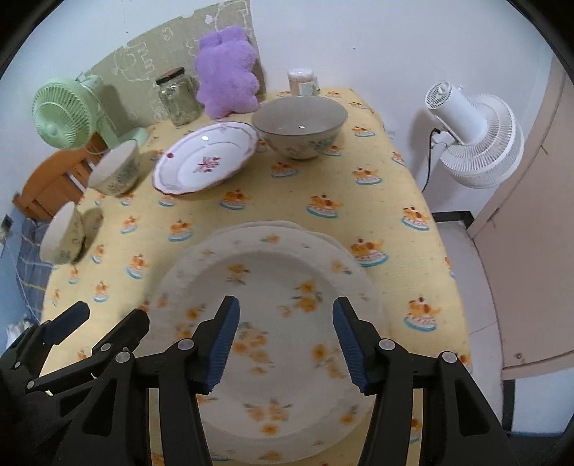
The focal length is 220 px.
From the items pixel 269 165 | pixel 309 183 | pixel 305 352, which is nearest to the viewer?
pixel 305 352

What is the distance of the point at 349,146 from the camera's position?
0.313 meters

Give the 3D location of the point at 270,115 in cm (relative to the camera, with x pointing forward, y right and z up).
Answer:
(28.5, -2.2, 19.2)

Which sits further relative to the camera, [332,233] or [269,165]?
[269,165]

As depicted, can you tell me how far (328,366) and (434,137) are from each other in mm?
565

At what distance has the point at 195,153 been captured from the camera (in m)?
0.346

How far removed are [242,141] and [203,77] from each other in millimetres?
216

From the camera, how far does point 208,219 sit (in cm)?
27.1

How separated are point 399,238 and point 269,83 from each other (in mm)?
482

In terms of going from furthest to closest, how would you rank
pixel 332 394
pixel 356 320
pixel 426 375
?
pixel 332 394
pixel 356 320
pixel 426 375

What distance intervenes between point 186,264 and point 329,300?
5.26 inches

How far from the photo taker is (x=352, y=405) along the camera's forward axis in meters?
0.124

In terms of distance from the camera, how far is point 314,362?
0.164 m

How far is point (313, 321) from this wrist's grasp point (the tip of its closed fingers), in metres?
0.064

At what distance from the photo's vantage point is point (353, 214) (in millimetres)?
248

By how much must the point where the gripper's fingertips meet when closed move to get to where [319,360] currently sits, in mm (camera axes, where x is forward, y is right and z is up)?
(33, 27, -58)

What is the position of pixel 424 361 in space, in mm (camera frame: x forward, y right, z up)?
(67, 56, -46)

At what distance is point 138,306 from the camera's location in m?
0.223

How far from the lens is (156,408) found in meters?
0.159

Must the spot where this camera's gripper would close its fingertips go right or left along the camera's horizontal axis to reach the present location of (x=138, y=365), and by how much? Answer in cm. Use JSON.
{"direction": "left", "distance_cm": 5.9}

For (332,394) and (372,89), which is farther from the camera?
(372,89)

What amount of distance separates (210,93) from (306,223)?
14.20 inches

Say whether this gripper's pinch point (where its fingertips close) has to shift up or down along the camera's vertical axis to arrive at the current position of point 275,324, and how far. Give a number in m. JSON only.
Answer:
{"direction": "down", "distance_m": 0.034}

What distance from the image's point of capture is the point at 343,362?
0.493 ft

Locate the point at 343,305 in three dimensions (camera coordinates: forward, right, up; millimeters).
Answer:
(105, 29, -30)

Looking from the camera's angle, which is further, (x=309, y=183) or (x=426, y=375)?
(x=309, y=183)

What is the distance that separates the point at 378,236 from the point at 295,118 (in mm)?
215
